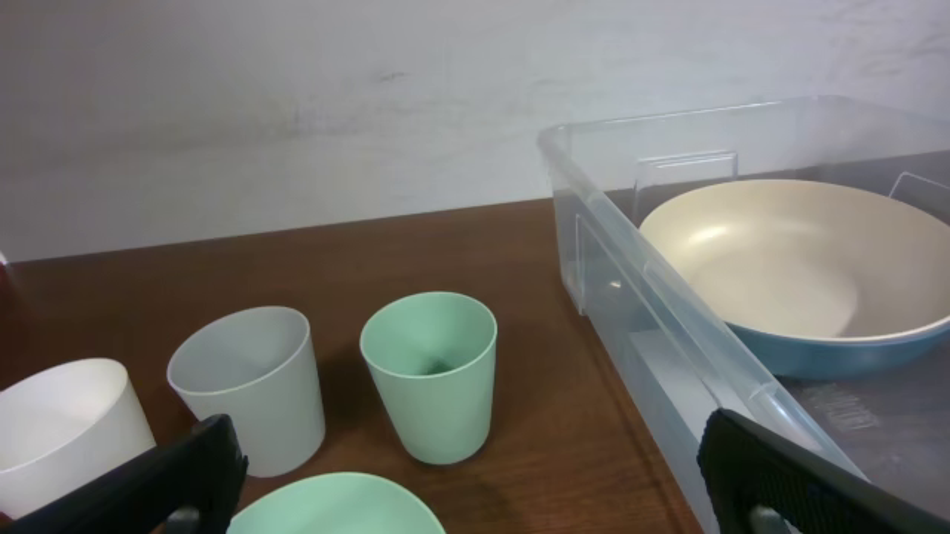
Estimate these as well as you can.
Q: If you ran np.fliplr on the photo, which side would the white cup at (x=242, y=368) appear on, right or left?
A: right
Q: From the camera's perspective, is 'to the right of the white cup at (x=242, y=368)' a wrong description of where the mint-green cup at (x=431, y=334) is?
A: no
